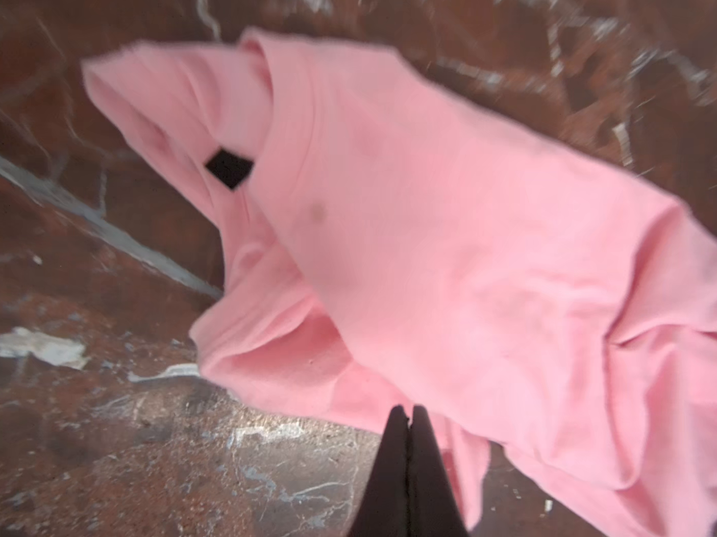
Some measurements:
- Which way must you shift to be aligned with the small black tag seen at (228, 167): left or right?
- left
- Current distance from fingertips to the pink shirt seen at (456, 269)?
- about 8.3 cm
- What's the range from the camera to the small black tag seen at (228, 167)?
- about 15.5 cm
- Looking at this wrist-camera photo, should the end effector go up or down to be pointed right at the small black tag seen at (228, 167)?
- up
